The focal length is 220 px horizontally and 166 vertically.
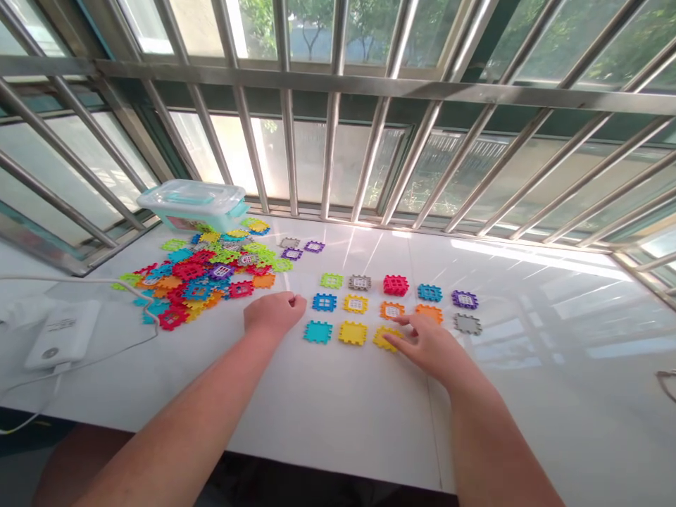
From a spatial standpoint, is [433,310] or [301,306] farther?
[433,310]

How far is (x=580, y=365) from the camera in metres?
0.826

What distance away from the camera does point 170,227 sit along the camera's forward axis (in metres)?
0.634

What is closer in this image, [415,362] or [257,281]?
[415,362]

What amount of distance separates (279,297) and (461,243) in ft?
2.032

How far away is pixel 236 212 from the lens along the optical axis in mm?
596

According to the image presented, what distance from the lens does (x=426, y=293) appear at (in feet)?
1.731

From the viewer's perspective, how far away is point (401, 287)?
1.663 feet

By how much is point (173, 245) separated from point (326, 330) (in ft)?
1.691

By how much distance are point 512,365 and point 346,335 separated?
1139 millimetres

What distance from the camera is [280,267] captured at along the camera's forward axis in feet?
1.789

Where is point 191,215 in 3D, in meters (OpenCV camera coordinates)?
(-0.382, -0.131, 0.547)

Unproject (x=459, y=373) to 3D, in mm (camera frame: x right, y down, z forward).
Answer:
(169, 223, 312)

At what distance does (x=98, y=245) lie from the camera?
1.790 feet

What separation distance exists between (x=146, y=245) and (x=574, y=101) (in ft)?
3.277

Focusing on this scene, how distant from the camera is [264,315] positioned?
0.391 meters

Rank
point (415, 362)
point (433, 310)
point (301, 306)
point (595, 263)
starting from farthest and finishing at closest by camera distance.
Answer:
point (595, 263) → point (433, 310) → point (301, 306) → point (415, 362)

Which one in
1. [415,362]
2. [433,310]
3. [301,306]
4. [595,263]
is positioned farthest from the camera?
[595,263]

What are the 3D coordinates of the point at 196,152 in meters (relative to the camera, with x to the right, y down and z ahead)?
(-1.126, -1.050, 1.682)

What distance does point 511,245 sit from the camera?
759 millimetres

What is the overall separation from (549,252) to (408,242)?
1.585 ft

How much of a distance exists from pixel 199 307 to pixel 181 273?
12.1 centimetres
